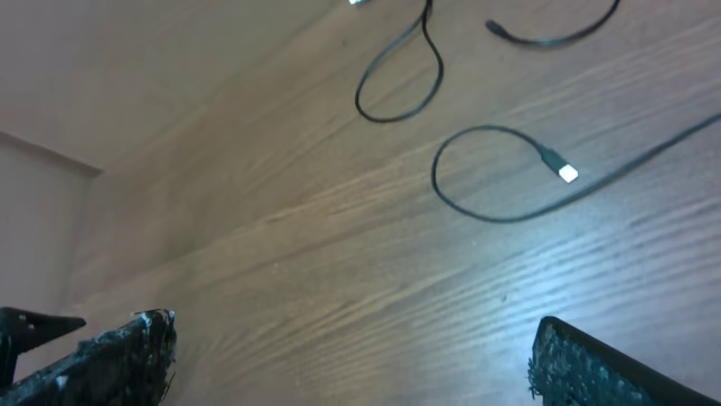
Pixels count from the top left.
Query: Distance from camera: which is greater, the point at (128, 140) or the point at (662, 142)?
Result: The point at (128, 140).
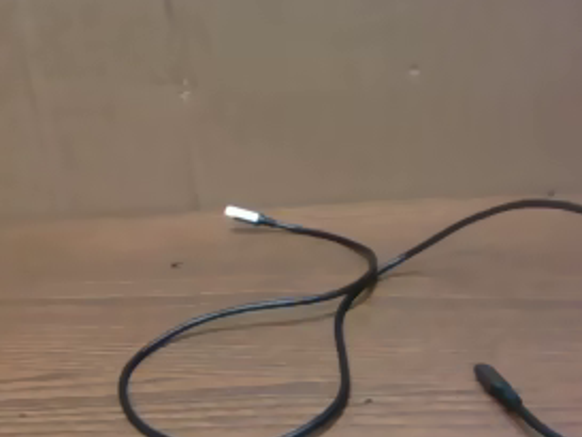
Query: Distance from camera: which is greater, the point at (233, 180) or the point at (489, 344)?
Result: The point at (233, 180).
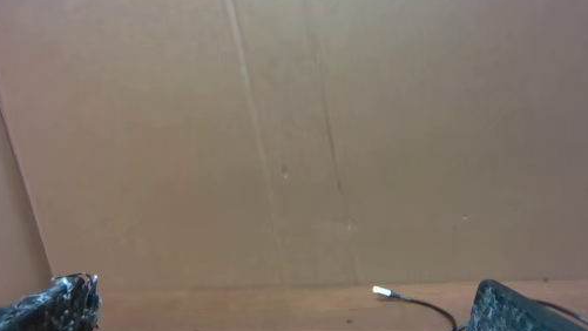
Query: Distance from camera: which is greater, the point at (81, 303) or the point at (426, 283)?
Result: The point at (426, 283).
